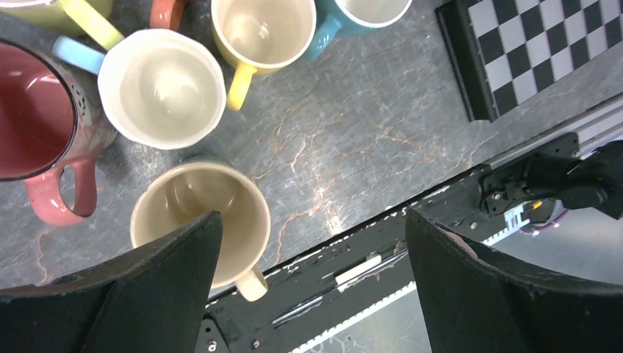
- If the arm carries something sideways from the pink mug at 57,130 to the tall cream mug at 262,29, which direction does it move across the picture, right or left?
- right
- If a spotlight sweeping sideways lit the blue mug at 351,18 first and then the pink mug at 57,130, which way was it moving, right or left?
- left
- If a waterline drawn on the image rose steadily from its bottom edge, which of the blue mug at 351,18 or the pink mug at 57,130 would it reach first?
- the pink mug
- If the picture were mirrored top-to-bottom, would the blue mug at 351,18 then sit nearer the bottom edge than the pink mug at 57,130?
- yes
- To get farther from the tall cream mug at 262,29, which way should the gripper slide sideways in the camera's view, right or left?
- right
